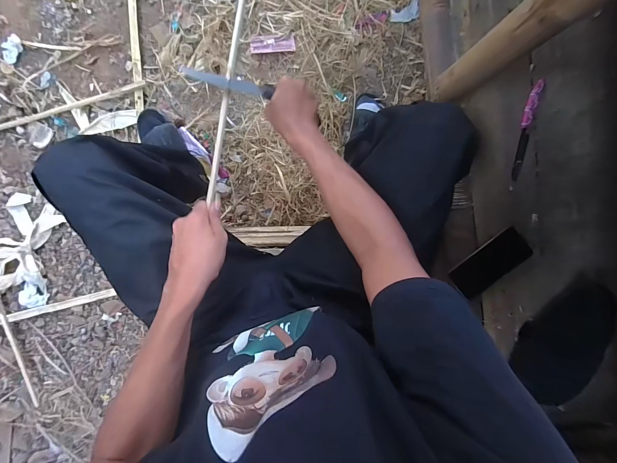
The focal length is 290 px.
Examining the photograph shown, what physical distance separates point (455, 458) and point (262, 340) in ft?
0.719

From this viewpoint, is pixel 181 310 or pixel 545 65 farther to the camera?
pixel 545 65

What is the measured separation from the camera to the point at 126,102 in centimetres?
84.9

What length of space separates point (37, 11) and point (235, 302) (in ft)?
3.465

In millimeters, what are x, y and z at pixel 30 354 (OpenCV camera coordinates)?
(-904, 401, 950)

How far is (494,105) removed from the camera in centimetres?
57.8

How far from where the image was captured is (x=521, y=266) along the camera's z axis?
59.0 cm

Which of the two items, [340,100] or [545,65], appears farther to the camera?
[340,100]

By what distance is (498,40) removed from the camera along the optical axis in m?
0.401

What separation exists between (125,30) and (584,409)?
1.448m

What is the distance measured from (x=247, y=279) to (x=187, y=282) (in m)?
0.117

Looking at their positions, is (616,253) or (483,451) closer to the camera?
(483,451)

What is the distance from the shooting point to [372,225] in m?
0.357

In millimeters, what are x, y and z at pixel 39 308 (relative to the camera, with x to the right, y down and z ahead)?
(-850, 244, 925)

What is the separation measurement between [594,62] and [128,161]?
0.854 meters

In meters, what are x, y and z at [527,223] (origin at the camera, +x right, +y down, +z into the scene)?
(0.446, -0.016, 0.595)

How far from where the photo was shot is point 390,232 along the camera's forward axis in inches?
13.94

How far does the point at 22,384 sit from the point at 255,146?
3.607ft

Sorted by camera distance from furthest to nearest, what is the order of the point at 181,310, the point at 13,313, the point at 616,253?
the point at 13,313
the point at 616,253
the point at 181,310

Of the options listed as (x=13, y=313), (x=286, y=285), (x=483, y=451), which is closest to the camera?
(x=483, y=451)

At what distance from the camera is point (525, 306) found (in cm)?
60.5

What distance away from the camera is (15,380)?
38.03 inches

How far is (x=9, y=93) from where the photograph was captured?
853mm
